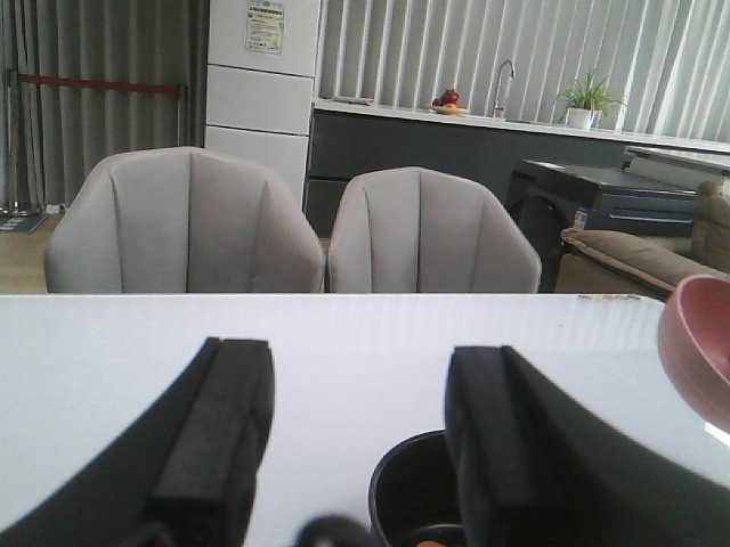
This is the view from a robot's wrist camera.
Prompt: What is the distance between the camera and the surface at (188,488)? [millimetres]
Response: It's 71 millimetres away.

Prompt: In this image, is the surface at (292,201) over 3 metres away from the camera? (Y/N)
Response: N

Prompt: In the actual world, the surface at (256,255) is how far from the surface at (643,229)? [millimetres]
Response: Roughly 1681 millimetres in a straight line.

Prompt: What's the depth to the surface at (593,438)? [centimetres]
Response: It's 8.1 centimetres away.

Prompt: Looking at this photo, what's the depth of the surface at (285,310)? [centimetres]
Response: That's 83.5 centimetres.

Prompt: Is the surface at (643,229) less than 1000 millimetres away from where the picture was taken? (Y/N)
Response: N

